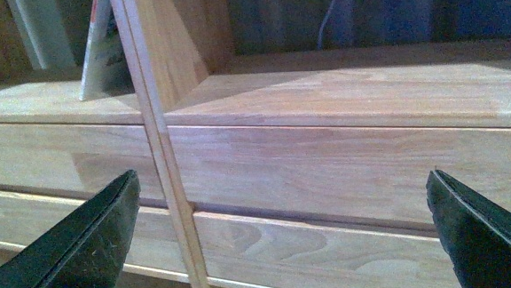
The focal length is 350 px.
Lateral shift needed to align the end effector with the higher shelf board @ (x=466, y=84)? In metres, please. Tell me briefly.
Approximately 0.26 m to the right.
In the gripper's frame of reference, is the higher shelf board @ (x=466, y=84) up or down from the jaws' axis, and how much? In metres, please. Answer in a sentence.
It's 0.13 m down in the gripper's frame.
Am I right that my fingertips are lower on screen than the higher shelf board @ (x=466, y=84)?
Yes.
